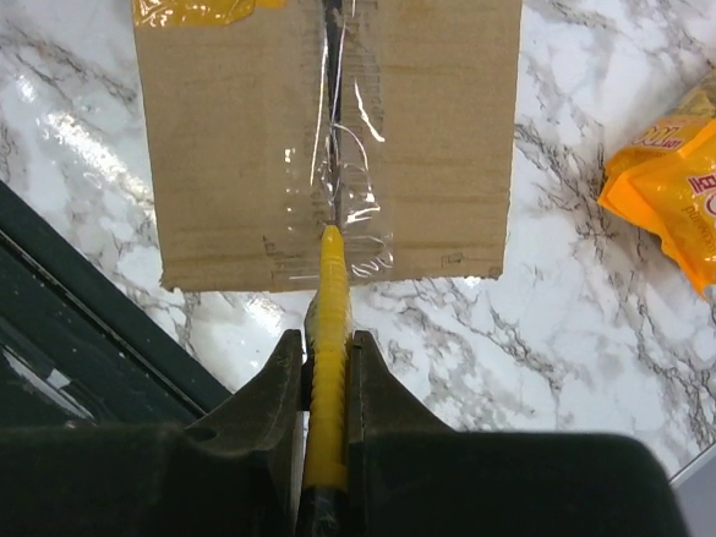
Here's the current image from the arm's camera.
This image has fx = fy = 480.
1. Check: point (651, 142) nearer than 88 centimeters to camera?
yes
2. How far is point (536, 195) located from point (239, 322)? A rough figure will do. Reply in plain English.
Between point (536, 195) and point (239, 322), the distance is 26 centimeters.
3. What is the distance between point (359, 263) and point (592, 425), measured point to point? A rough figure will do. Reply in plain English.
The vector from point (359, 263) to point (592, 425) has a length of 35 centimeters.
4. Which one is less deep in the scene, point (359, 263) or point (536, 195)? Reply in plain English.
Of point (359, 263) and point (536, 195), the one in front from the camera's view is point (359, 263).
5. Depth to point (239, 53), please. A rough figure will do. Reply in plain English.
From where the picture was taken, point (239, 53) is about 19 centimeters away.
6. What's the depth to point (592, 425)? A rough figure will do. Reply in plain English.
The distance between the lens and point (592, 425) is 44 centimeters.
